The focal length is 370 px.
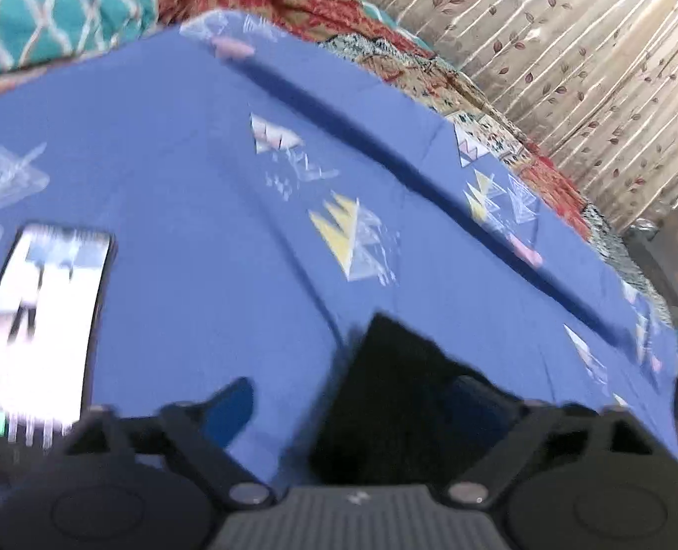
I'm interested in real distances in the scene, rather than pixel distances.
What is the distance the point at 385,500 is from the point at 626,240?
5.466 ft

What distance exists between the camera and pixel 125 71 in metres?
0.355

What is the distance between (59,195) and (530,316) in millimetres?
583

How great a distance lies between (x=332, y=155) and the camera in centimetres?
47.8

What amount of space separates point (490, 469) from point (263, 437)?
0.488 ft

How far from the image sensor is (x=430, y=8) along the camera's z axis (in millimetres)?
962

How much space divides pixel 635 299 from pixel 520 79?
2.769 ft

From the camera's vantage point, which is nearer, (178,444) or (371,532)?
(371,532)

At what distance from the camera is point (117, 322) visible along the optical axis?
0.595 ft

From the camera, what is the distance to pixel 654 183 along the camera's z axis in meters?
1.078

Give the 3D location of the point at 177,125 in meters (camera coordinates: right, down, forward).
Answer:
(-0.168, -0.156, 0.338)

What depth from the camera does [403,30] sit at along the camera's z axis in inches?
38.42

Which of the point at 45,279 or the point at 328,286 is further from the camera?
the point at 328,286

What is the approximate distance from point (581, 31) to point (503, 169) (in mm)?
882

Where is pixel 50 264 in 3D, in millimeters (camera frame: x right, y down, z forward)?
(-170, -9, 171)

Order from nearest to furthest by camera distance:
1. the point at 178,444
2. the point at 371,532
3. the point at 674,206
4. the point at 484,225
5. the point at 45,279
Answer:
the point at 371,532
the point at 178,444
the point at 45,279
the point at 484,225
the point at 674,206

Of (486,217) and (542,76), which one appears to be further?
(542,76)

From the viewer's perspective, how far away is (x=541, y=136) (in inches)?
46.36

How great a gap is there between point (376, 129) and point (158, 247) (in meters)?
0.409

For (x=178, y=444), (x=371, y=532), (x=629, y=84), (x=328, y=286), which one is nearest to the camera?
(x=371, y=532)

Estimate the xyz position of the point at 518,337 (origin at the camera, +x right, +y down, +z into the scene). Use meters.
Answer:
(0.232, 0.079, 0.439)

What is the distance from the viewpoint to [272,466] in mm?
175

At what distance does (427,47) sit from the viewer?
1002 millimetres
